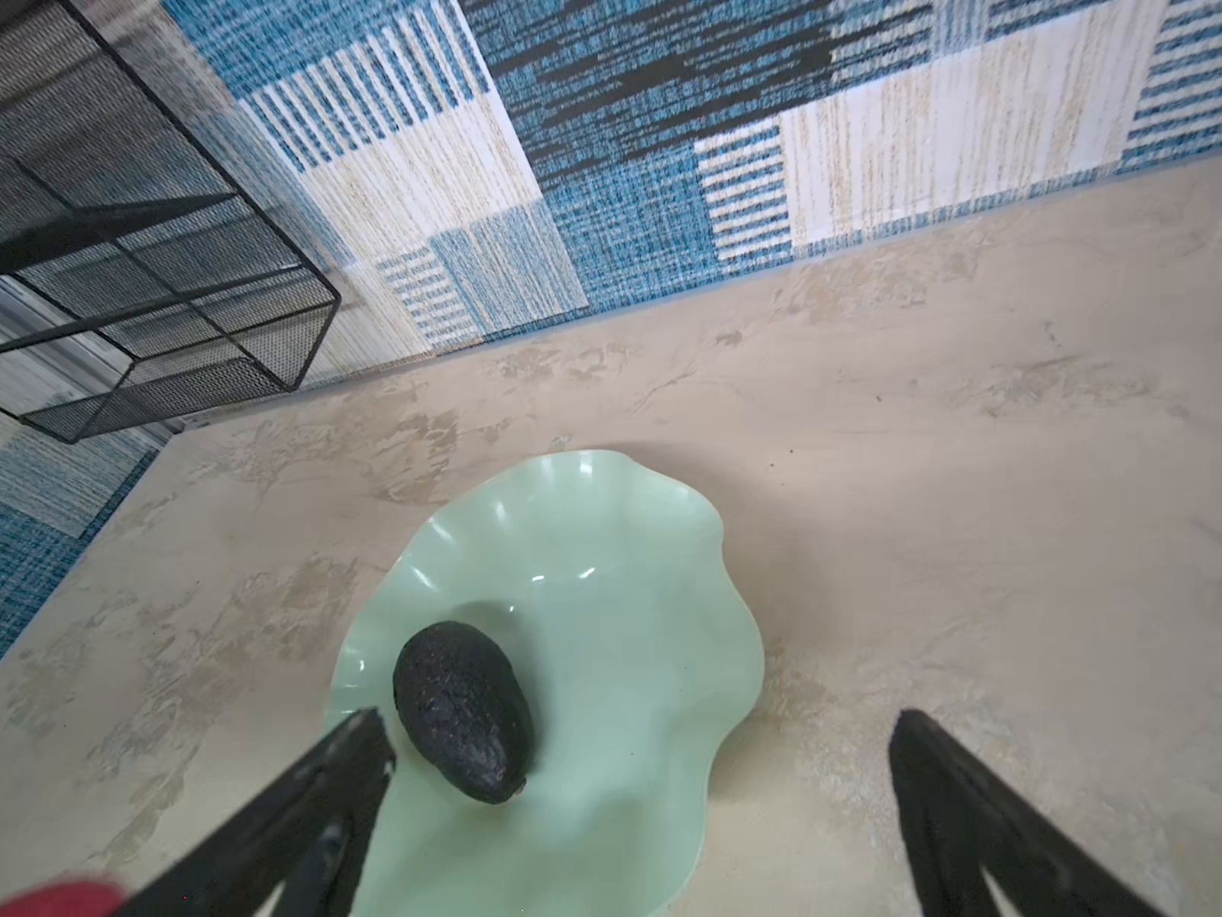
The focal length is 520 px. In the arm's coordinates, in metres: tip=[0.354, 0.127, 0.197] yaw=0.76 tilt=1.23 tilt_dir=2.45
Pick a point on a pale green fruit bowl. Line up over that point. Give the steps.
Pale green fruit bowl: at (573, 555)
Going straight down, the gripper lands at: (773, 865)
Gap right in the picture ~ -0.094 m
Gap up in the picture ~ 0.148 m
Picture right, in the arm's axes = (cos(yaw), sin(yaw)) = (cos(0.76), sin(0.76)) = (0.725, 0.689)
Picture up, in the arm's axes = (-sin(yaw), cos(yaw)) = (-0.689, 0.725)
Move = gap right * picture right + gap up * picture up = -0.094 * (0.725, 0.689) + 0.148 * (-0.689, 0.725) = (-0.170, 0.043) m
Target = tip + move = (0.354, 0.127) + (-0.170, 0.043) = (0.184, 0.170) m
Length of the move = sqrt((-0.170)**2 + 0.043**2) = 0.175 m
Lined up before moving (within 0.02 m)? 0.175 >= 0.02, so no
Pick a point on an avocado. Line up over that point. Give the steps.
Avocado: at (456, 689)
Going straight down, the gripper lands at: (773, 865)
Gap right in the picture ~ -0.135 m
Gap up in the picture ~ 0.066 m
Picture right, in the arm's axes = (cos(yaw), sin(yaw)) = (cos(0.76), sin(0.76)) = (0.725, 0.689)
Picture up, in the arm's axes = (-sin(yaw), cos(yaw)) = (-0.689, 0.725)
Move = gap right * picture right + gap up * picture up = -0.135 * (0.725, 0.689) + 0.066 * (-0.689, 0.725) = (-0.143, -0.045) m
Target = tip + move = (0.354, 0.127) + (-0.143, -0.045) = (0.211, 0.082) m
Length of the move = sqrt((-0.143)**2 + (-0.045)**2) = 0.150 m
Lined up before moving (within 0.02 m)? 0.150 >= 0.02, so no
